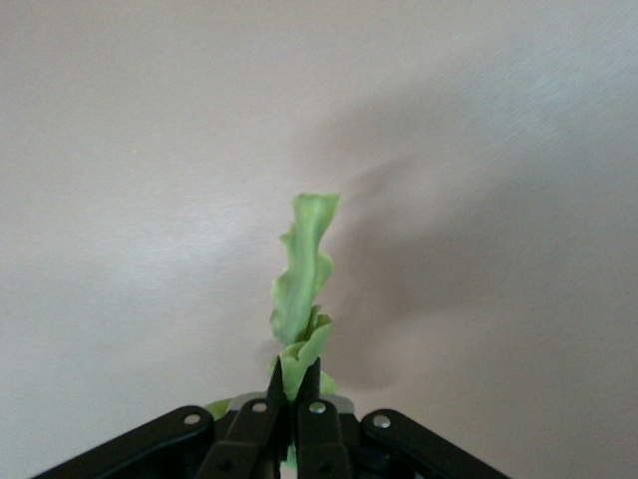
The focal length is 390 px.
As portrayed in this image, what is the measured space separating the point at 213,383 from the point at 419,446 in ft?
0.54

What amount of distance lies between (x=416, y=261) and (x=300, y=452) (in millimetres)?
144

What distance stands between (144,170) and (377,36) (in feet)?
0.48

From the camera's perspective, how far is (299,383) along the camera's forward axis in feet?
0.45

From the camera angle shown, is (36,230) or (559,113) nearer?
(559,113)

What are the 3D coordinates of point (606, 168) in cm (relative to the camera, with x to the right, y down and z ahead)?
(15.2, -4.0, 20.4)

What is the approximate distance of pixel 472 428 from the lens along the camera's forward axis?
229mm

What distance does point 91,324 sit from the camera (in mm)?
231

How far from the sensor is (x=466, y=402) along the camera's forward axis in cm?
22.7

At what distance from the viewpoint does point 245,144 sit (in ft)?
0.69

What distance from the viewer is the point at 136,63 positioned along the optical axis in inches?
8.16

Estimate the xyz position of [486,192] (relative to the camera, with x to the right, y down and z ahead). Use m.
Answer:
(0.089, -0.028, 0.209)

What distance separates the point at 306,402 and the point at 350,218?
115mm

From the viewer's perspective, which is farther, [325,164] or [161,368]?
[161,368]

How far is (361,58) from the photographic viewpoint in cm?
20.2

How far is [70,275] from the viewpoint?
0.744 ft
